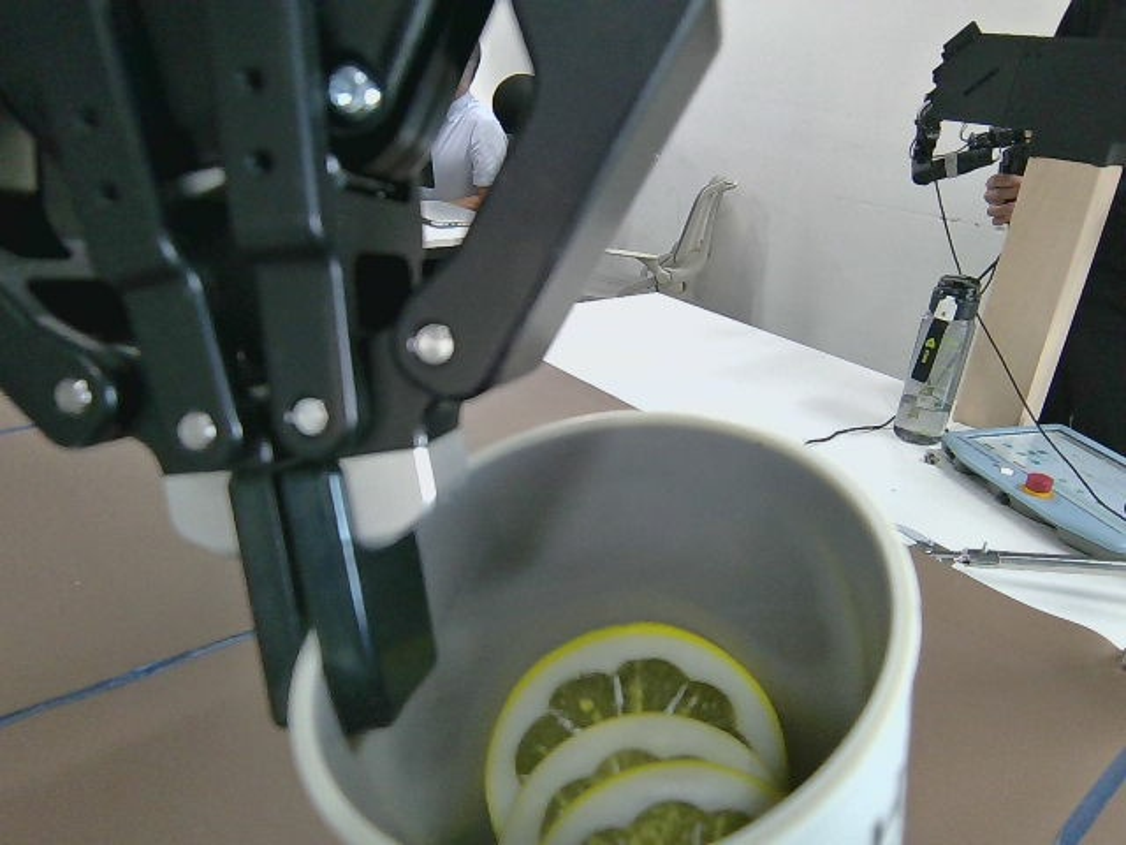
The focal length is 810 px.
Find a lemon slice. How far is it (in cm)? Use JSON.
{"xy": [674, 801], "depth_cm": 11.9}
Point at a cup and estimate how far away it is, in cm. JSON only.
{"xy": [713, 529], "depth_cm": 14.9}
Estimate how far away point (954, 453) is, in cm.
109.0
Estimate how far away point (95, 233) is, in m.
0.122
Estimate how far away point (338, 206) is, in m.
0.115
